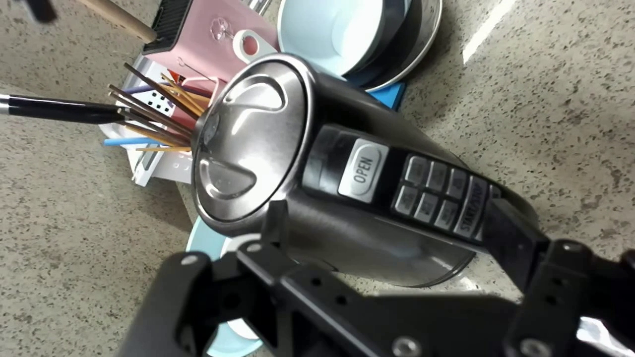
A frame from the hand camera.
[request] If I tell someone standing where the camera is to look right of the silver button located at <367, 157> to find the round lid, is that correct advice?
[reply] No.
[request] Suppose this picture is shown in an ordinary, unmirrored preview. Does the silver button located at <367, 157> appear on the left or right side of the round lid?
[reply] Right.
